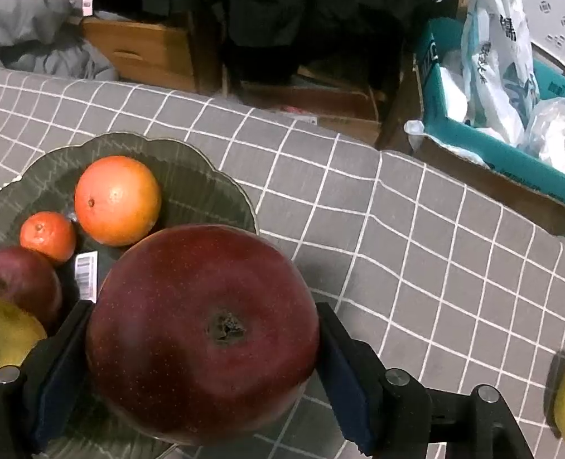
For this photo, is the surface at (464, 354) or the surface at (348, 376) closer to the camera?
the surface at (348, 376)

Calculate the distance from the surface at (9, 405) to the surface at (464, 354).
0.269 metres

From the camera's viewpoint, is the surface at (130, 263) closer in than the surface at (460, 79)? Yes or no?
yes

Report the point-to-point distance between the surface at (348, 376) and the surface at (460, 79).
0.492 metres

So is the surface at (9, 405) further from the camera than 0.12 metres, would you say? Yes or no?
no

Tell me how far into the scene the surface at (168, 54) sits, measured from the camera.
0.672 metres

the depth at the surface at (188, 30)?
0.607 metres

